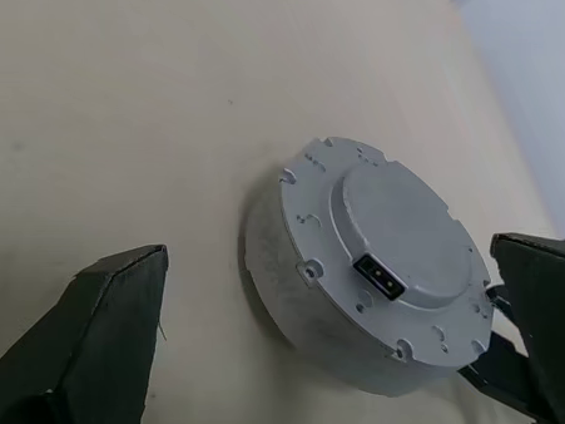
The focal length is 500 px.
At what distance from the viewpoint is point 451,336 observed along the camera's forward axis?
151mm

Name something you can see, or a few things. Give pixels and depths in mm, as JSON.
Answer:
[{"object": "lid", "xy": [397, 250], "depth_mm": 146}]

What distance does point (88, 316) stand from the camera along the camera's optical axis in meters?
0.068

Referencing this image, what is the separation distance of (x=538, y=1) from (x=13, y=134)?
0.936 metres

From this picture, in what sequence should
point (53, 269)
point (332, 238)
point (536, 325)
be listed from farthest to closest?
1. point (332, 238)
2. point (53, 269)
3. point (536, 325)

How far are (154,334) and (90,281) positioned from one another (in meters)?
0.025

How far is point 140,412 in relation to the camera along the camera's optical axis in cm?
8.6

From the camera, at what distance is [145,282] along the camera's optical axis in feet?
0.300

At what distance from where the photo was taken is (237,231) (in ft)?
0.546

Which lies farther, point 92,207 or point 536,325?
point 92,207

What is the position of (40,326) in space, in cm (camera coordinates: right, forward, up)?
(-3.3, 6.7, -1.6)

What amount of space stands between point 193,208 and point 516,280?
9.4cm

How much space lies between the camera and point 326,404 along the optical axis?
169 millimetres

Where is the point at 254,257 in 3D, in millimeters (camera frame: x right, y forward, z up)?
(-9, 155, -14)

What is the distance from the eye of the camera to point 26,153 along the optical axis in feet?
0.382

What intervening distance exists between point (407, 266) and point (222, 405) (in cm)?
6.5

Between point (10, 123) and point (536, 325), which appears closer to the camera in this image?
point (536, 325)

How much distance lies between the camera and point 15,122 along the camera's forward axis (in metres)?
0.117
